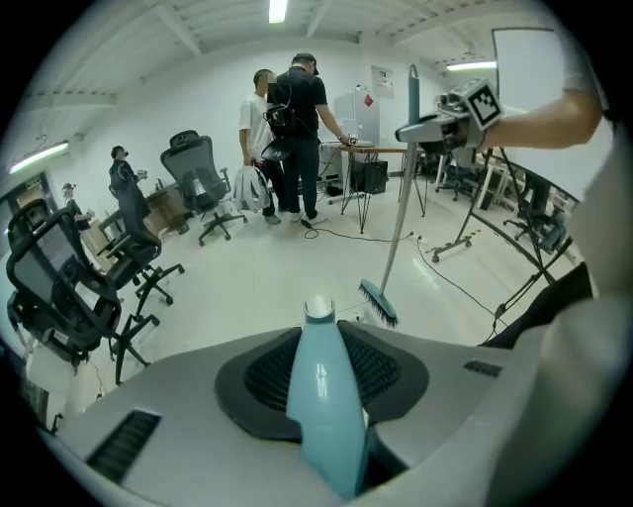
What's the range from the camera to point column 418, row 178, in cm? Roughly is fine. About 261 cm
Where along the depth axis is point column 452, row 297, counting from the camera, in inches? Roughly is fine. About 30 in
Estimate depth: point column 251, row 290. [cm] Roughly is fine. About 98 cm
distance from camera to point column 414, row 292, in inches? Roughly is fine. About 33 in
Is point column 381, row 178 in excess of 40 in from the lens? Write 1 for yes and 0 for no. 1
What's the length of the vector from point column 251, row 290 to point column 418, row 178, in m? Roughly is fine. About 3.54 m
